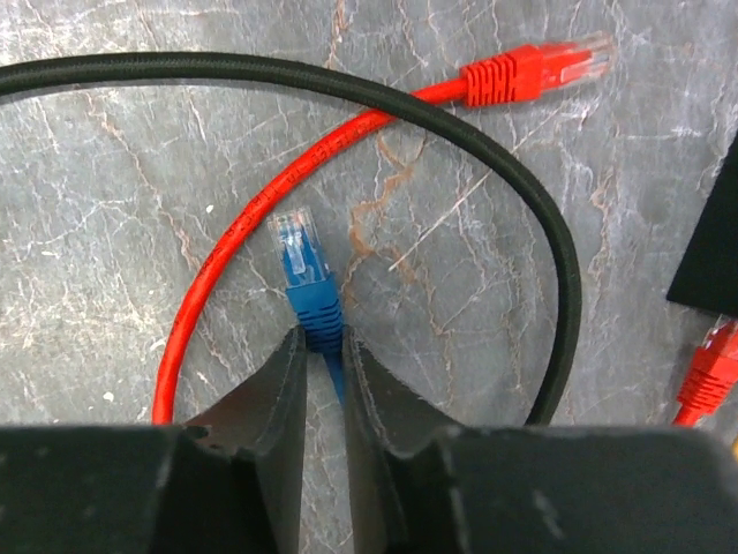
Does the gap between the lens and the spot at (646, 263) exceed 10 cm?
Yes.
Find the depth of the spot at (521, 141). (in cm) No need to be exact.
16 cm.
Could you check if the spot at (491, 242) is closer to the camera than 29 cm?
Yes.
